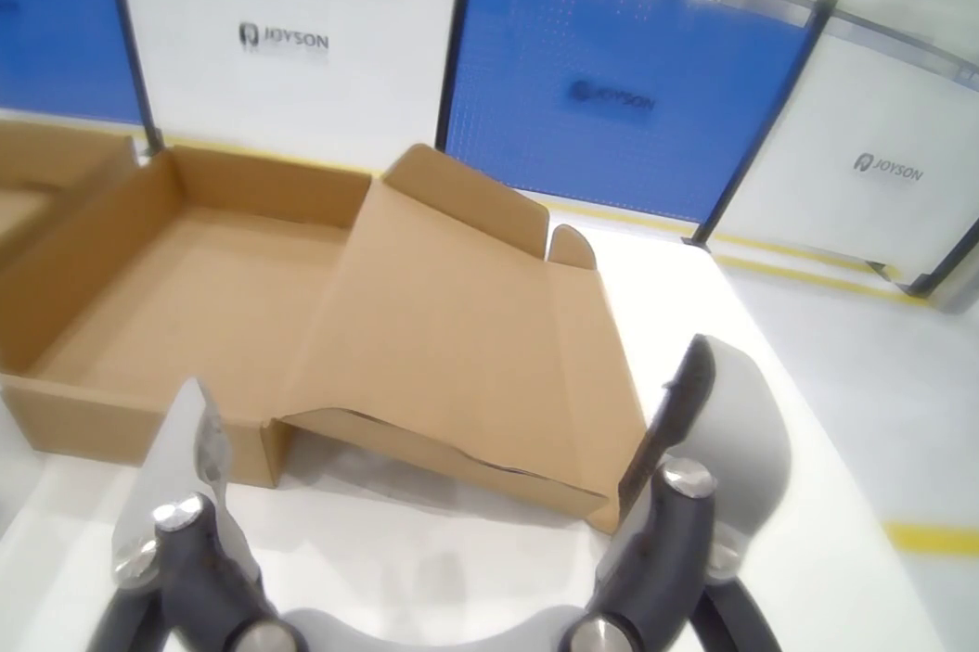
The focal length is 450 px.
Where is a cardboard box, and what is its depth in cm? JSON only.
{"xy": [408, 316], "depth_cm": 33.6}
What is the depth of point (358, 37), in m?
1.918
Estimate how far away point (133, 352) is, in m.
0.339
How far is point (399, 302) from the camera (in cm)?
34.2
